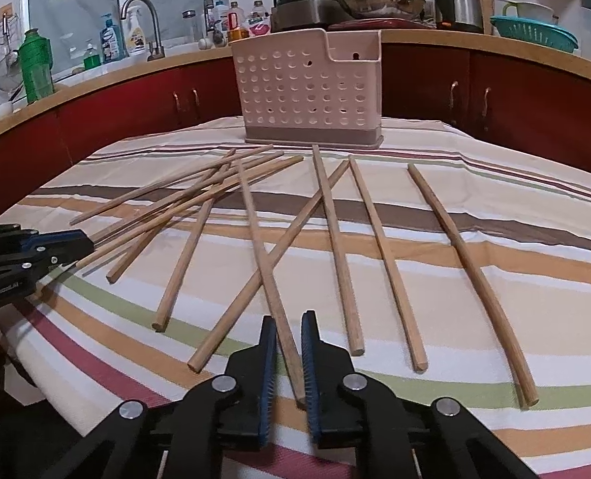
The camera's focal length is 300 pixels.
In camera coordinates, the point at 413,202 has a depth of 22.2 centimetres.
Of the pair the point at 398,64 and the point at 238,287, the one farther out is the point at 398,64.
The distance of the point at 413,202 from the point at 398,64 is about 60.5 centimetres.
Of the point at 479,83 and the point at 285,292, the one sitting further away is the point at 479,83.
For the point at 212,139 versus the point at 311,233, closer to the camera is the point at 311,233.
